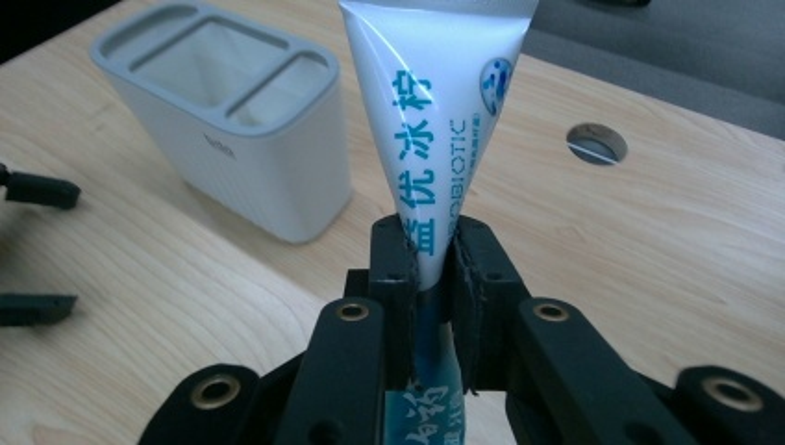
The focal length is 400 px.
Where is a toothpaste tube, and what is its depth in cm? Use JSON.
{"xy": [434, 47], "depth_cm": 7.1}
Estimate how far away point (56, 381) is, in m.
0.242
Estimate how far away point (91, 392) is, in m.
0.238
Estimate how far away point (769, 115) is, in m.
1.217
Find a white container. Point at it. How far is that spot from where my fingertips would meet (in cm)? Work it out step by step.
Where the fingertips would meet: pixel (423, 245), depth: about 11.2 cm
White container: pixel (249, 151), depth: about 20.3 cm
Ahead = object depth - fingertip depth = 20.3 - 11.2 = 9.1 cm
Right of the fingertips: about -8.1 cm
Down from the fingertips: about -4.2 cm
Distance = sqrt(ahead^2 + right^2 + down^2) = sqrt(9.1^2 + (-8.1)^2 + (-4.2)^2) = 12.9 cm
